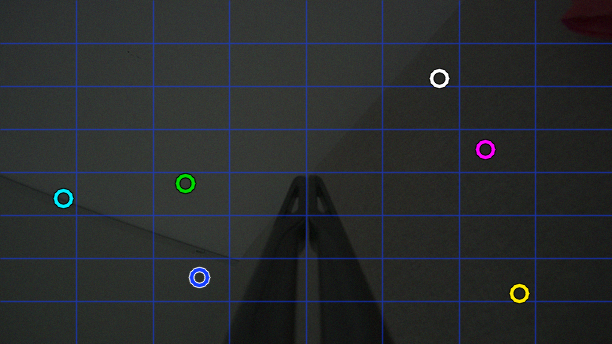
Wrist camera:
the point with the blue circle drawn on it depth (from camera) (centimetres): 102
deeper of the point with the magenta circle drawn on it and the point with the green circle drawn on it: point with the green circle drawn on it
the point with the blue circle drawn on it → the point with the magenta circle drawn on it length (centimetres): 115
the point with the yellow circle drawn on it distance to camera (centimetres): 13
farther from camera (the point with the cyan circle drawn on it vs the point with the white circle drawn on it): point with the cyan circle drawn on it
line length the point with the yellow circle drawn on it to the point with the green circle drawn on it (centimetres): 88
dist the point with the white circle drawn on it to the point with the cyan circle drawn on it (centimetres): 127
